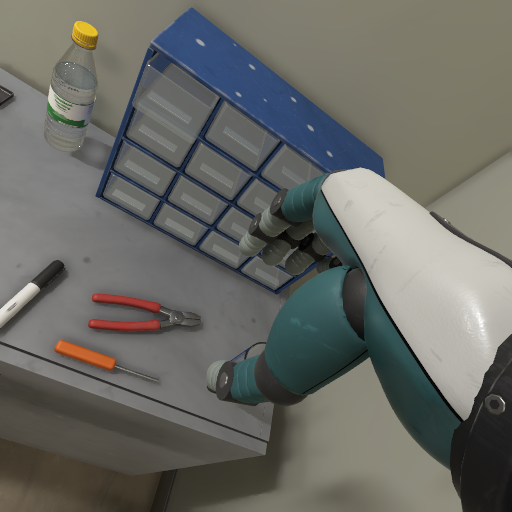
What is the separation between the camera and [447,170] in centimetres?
64.2

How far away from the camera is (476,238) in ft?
1.86

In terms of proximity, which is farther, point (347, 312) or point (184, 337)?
point (184, 337)

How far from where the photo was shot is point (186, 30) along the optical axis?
1.504 ft

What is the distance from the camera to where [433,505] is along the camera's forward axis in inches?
16.86

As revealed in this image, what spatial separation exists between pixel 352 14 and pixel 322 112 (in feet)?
0.45

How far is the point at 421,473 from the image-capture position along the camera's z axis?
0.46 metres

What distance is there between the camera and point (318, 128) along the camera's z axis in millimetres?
535

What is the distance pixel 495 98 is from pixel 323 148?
29.2cm

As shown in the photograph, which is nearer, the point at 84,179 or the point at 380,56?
the point at 380,56

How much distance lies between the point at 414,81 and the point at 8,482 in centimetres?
137.3

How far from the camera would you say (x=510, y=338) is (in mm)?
64

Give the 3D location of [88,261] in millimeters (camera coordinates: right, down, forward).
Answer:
(-264, 9, 540)

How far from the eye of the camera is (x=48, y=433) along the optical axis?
0.74 metres

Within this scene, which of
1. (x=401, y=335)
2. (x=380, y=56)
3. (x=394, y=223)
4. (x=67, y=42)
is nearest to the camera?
(x=401, y=335)

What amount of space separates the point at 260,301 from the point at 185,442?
11.11 inches

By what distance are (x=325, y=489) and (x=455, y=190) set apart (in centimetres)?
59.2

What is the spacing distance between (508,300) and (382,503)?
55.2cm

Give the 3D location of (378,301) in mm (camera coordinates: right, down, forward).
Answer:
(30, 11, 85)

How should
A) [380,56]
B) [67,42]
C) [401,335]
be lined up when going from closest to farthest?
[401,335], [380,56], [67,42]

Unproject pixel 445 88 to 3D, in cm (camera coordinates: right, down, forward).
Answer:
(29.9, -26.5, 54.1)

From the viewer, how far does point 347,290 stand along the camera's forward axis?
9.8cm

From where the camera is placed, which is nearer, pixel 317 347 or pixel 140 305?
pixel 317 347
